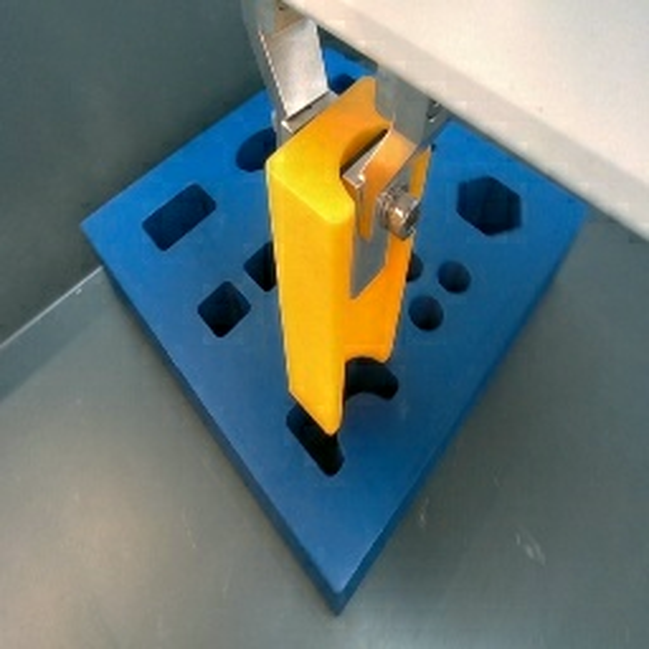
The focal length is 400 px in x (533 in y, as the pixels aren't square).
Query: Quick one: point x=176, y=368 or point x=389, y=46, which is farther out from the camera? Return JSON.
Result: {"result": "point x=176, y=368"}
Query: camera to point x=406, y=363 distance pls
Use mm. Return JSON.
Result: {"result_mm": 198}
Query: Compute the depth of point x=333, y=237 in camera coordinates. Use mm. Return JSON.
Result: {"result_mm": 114}
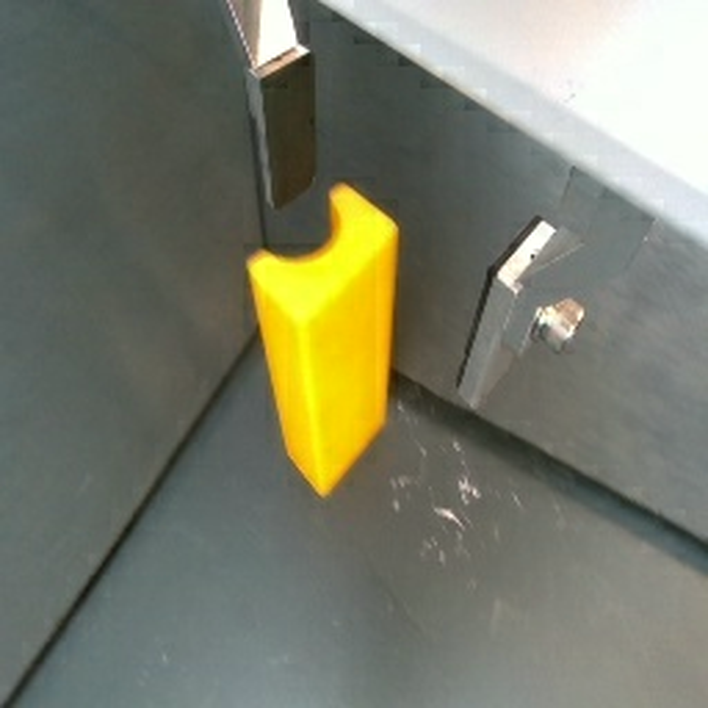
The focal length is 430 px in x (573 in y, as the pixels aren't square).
Query: Quick one: point x=139, y=125 or point x=681, y=363, which is farther out from the camera? Return JSON.
Result: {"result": "point x=139, y=125"}
Query: camera to point x=244, y=515 distance pls
Use mm. Return JSON.
Result: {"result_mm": 212}
Query: Compute the depth of point x=584, y=659 in camera coordinates. Use mm. Return JSON.
Result: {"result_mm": 180}
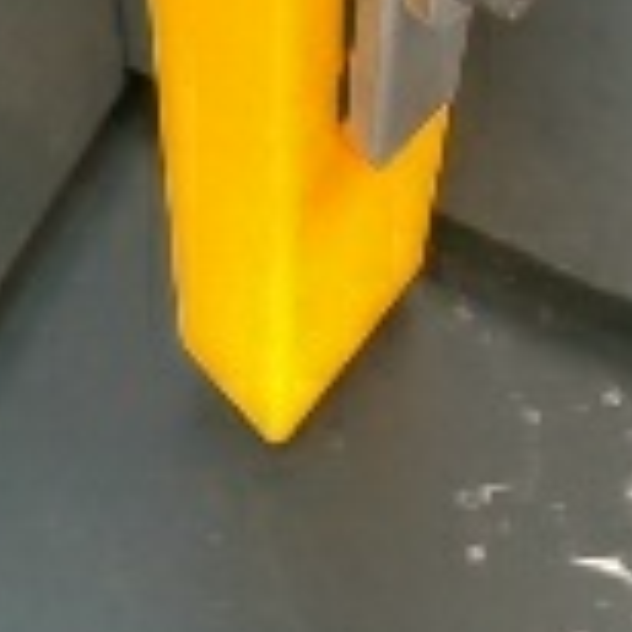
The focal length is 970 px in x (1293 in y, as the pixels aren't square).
Query: Quick one: point x=150, y=604 or point x=101, y=211, which is farther out from the camera? Return JSON.
Result: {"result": "point x=101, y=211"}
Query: camera to point x=567, y=88 distance pls
Use mm. Return JSON.
Result: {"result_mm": 200}
Query: Compute the depth of point x=444, y=156 in camera coordinates. Use mm. Return JSON.
Result: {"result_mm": 209}
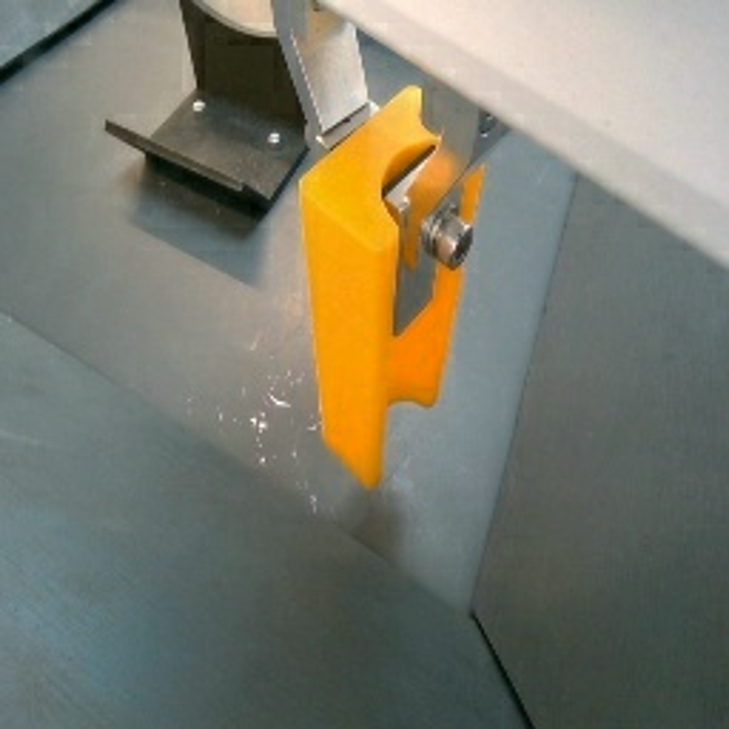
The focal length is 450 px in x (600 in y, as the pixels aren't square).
Query: Quick one: point x=206, y=605 or point x=599, y=442, which is farther out from the camera? Return JSON.
Result: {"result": "point x=599, y=442"}
Query: camera to point x=374, y=613 distance pls
Use mm. Return JSON.
Result: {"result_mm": 183}
Query: Compute the depth of point x=61, y=590 in camera coordinates. Use mm. Return JSON.
Result: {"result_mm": 140}
